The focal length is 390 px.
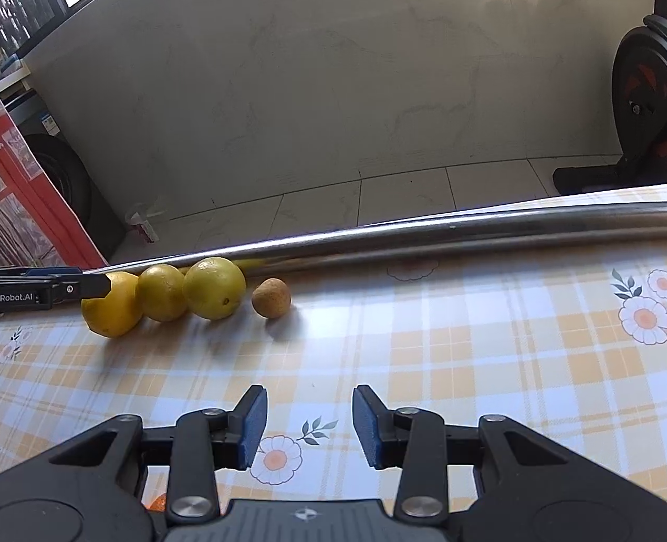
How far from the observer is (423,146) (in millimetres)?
1239

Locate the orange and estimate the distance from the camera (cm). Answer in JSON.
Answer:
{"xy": [112, 308], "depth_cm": 28.8}

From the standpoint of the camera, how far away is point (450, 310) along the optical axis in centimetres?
23.9

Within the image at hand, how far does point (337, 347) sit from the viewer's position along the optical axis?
24.2 cm

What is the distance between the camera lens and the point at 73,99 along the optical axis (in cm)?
119.3

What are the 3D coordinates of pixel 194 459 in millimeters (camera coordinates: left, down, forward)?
(27, 37, 68)

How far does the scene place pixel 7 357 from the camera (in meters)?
0.347

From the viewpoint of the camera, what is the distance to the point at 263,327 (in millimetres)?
273

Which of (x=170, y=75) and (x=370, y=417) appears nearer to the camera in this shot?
(x=370, y=417)

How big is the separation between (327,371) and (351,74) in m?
1.099

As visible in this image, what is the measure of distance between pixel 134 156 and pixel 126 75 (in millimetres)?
351

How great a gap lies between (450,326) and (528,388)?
0.063 metres

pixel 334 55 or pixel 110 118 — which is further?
pixel 110 118

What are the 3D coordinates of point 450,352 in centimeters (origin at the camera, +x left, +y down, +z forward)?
(-6.8, 4.6, 21.7)

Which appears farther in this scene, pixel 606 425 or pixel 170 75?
pixel 170 75

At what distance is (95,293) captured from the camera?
0.839 ft

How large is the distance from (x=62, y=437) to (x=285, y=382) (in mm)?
199

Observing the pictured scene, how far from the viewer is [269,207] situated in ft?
4.591
